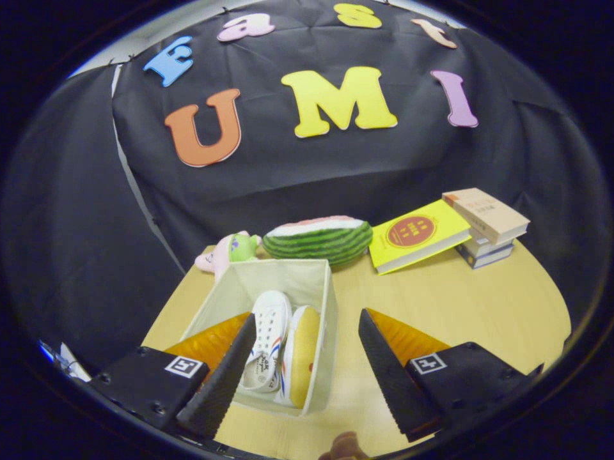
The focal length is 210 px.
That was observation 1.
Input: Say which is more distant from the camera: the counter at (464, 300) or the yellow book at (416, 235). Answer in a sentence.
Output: The yellow book is further away.
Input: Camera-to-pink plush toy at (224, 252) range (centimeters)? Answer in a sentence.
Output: I'd estimate 50.9 cm.
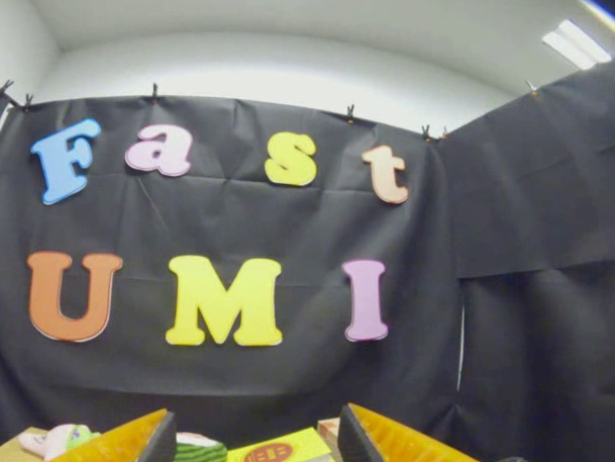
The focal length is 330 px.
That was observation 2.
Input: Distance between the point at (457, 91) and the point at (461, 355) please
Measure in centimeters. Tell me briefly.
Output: roughly 125.1 cm
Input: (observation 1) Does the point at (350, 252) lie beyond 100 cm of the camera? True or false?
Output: false
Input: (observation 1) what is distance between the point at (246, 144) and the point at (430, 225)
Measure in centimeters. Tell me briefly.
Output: Around 64.3 cm.
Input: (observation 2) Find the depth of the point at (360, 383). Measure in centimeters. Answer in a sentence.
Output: The camera is 84.7 cm from the point at (360, 383).
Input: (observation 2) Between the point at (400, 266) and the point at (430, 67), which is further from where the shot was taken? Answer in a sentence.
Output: It would be the point at (430, 67).
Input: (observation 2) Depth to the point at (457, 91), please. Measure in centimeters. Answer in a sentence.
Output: It's 127.8 cm away.
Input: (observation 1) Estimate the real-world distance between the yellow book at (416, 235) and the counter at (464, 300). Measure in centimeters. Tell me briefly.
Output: Approximately 22.9 cm.
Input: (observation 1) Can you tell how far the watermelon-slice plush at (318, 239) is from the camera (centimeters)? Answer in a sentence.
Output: It's about 48.0 cm away.
